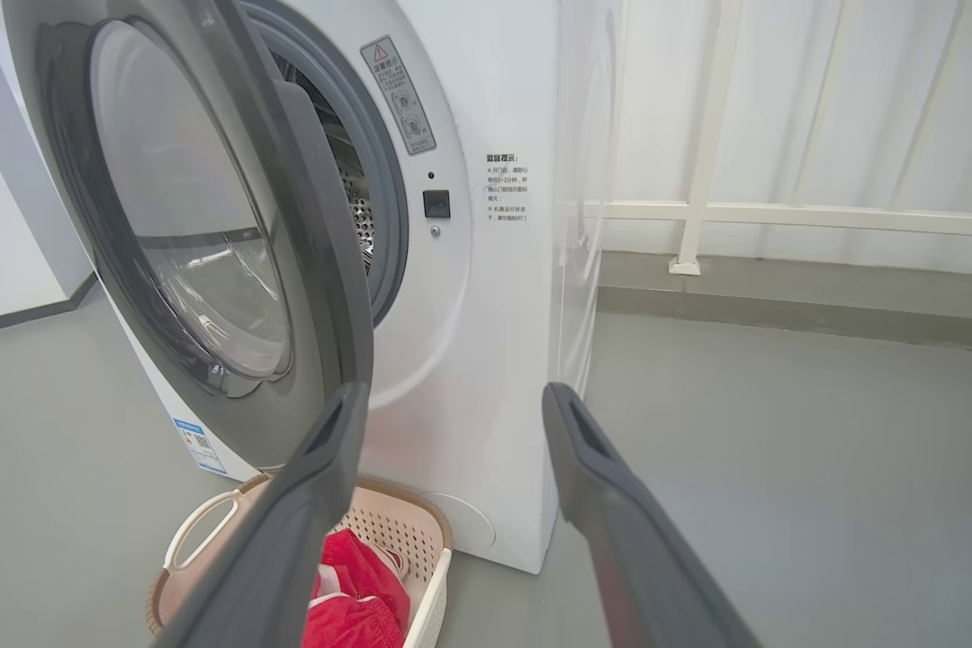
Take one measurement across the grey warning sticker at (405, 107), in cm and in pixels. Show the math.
Real size: about 8.1 cm
Opposite edges: (374, 41), (426, 151)
Apparent size = sqrt((426 - 374)^2 + (151 - 41)^2) = 122 px
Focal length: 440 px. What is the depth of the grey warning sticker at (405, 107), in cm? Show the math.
Depth = focal length * real size / apparent size = 440 * 8.1 / 122 = 29.2 cm
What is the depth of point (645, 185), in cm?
100.9
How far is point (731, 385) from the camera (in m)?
0.814
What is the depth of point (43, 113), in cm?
34.4
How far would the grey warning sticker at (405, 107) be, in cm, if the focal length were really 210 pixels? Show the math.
Depth = focal length * real size / apparent size = 210 * 8.1 / 122 = 13.9 cm
